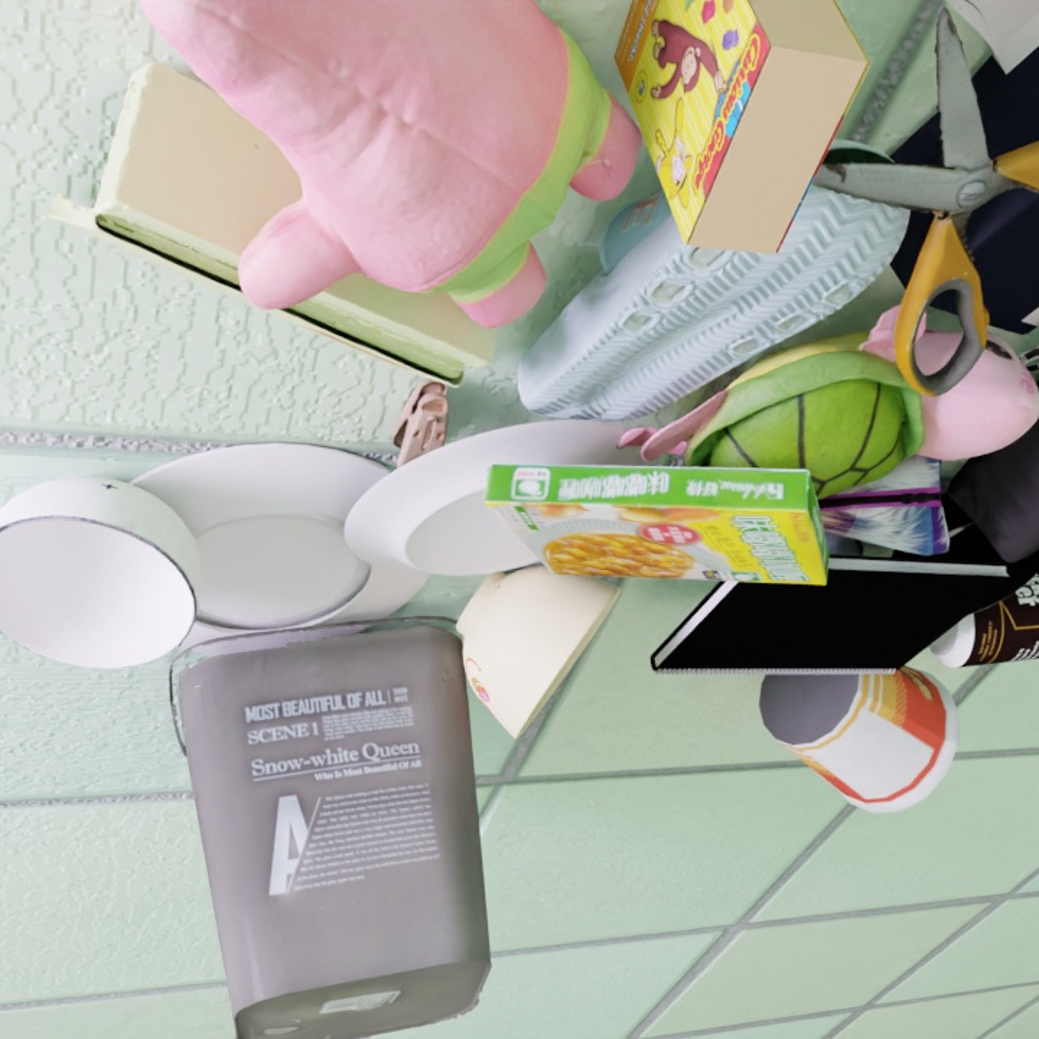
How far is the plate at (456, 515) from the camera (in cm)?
77.8
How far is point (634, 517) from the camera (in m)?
0.71
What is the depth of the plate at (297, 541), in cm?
79.7
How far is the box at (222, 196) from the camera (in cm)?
59.3
